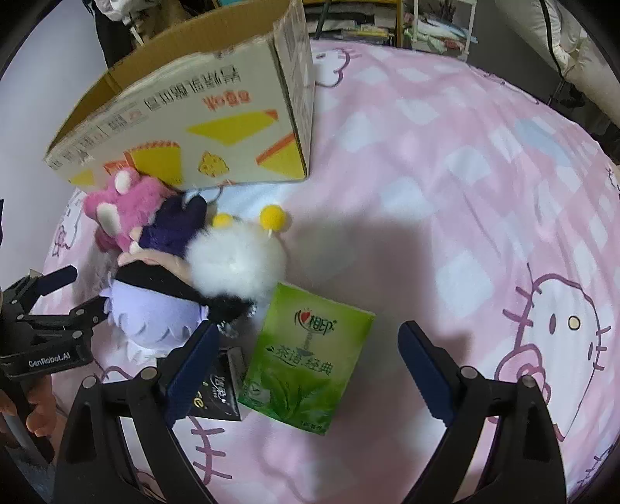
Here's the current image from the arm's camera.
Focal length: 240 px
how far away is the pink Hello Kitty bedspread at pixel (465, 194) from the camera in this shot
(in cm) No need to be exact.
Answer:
Roughly 15 cm.
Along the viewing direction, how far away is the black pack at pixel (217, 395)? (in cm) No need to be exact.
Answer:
Roughly 12 cm.
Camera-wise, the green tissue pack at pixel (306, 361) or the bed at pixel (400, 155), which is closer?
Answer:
The green tissue pack.
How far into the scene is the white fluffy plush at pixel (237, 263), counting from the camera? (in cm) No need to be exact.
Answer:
Roughly 12 cm.
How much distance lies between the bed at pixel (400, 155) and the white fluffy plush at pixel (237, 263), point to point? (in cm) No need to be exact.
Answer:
Roughly 14 cm.
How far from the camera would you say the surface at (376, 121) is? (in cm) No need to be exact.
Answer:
Roughly 18 cm.
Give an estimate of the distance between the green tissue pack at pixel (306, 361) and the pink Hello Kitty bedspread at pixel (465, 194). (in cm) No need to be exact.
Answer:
Roughly 16 cm.
